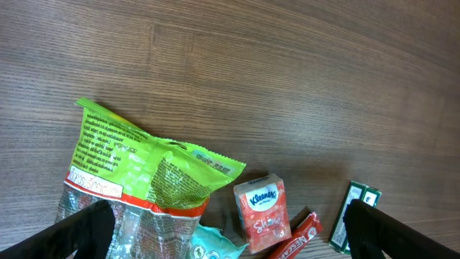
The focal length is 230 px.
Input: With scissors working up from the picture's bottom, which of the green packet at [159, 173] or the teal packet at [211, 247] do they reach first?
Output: The teal packet.
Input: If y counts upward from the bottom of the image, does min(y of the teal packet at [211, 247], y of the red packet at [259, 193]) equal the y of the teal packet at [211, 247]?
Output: Yes.
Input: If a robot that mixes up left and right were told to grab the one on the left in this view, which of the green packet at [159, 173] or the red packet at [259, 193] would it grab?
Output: The red packet.
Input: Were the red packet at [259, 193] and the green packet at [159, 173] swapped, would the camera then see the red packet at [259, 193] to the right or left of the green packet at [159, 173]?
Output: Left.
